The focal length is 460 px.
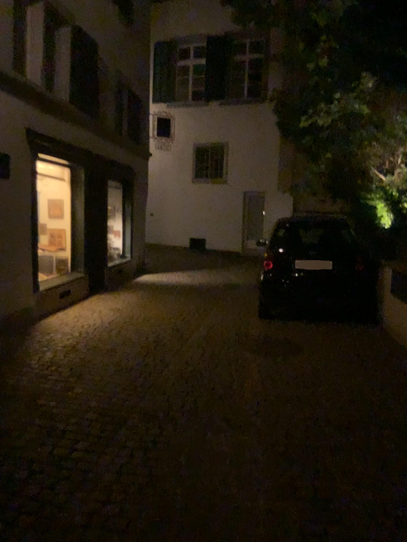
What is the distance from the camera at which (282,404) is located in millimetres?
3713

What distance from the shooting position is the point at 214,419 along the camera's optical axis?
341 centimetres

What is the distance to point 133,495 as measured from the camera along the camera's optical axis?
2467mm

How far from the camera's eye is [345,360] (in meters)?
4.70

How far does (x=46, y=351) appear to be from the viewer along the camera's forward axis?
4715 millimetres

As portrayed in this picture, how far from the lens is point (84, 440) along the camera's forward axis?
3051mm

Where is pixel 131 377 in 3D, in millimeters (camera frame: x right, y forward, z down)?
(-663, 4270, 1043)

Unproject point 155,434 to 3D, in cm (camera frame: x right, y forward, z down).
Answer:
(-33, 318, 117)

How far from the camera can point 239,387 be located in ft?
13.4

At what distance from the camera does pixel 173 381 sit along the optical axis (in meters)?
4.21

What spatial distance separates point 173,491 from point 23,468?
913mm

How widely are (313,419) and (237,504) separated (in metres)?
1.24

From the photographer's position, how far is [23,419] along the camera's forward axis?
129 inches

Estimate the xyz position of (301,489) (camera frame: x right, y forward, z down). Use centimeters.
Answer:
(54, 254, 124)
